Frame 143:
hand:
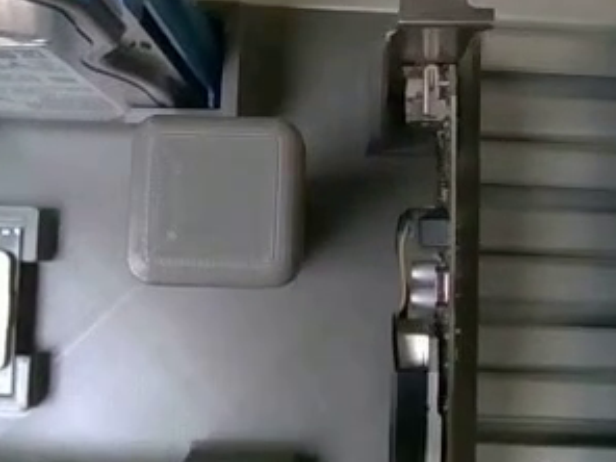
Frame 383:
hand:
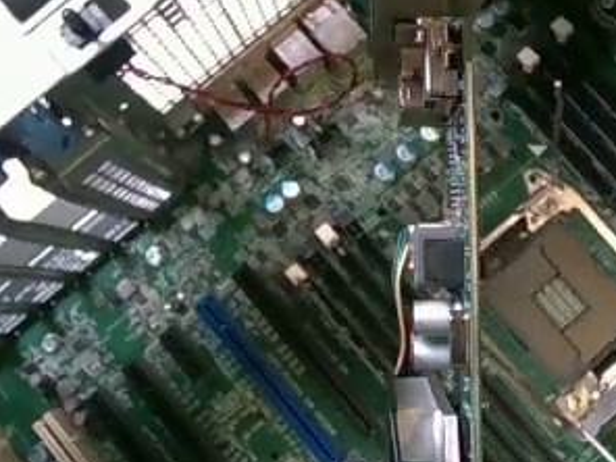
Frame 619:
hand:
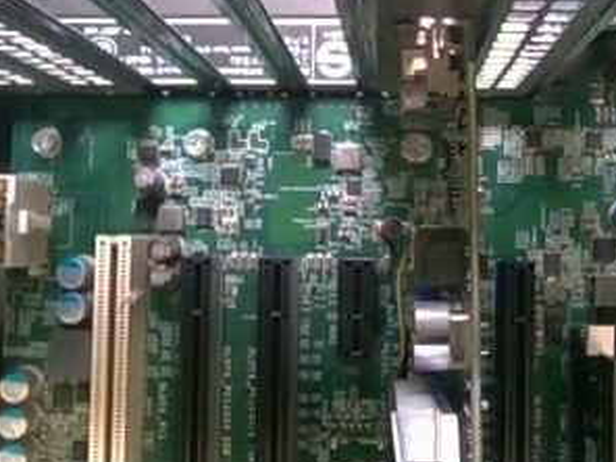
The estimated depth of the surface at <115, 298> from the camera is 21.1 centimeters.
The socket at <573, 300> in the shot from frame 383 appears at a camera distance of 34.7 centimeters.
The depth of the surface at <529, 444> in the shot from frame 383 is 34.0 centimeters.
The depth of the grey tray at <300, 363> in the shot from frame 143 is 27.6 centimeters.
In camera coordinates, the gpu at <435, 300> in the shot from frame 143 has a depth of 20.0 centimeters.
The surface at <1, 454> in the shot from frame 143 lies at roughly 27.9 centimeters from the camera.
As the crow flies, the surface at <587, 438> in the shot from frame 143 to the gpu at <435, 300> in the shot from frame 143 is 11.3 centimeters.
